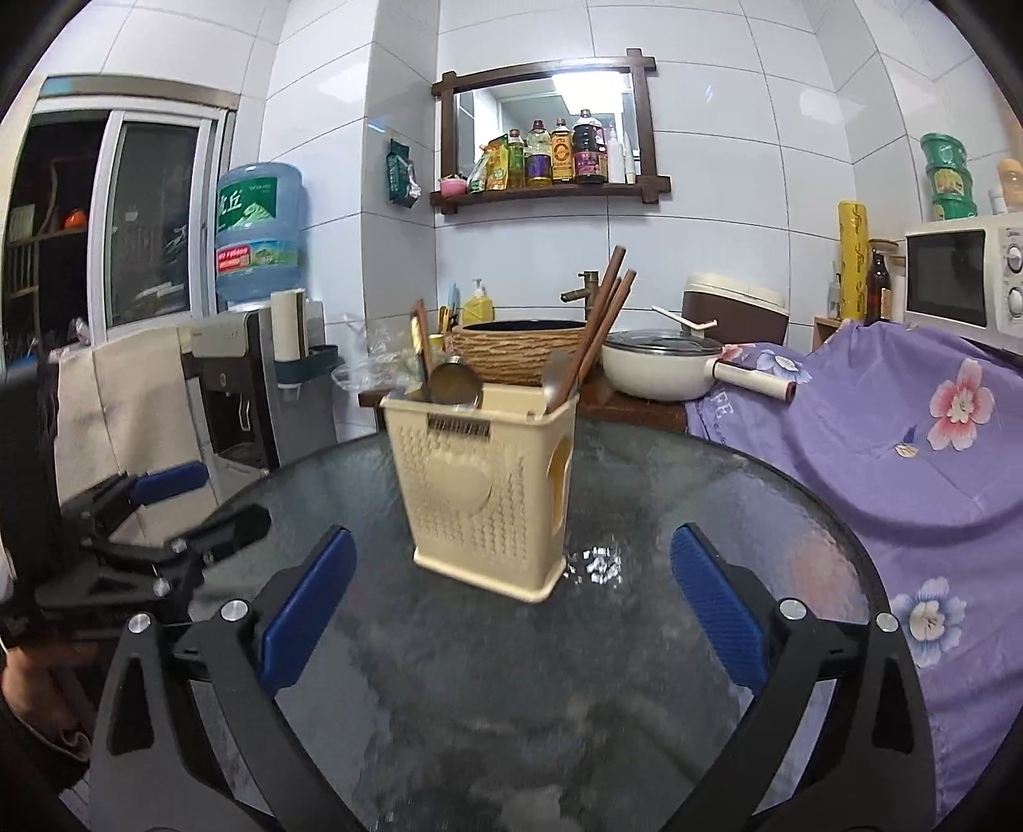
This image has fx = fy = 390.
distance camera to the cream plastic holder: 27.3 centimeters
the cream plastic holder width (real): 13.8 centimeters
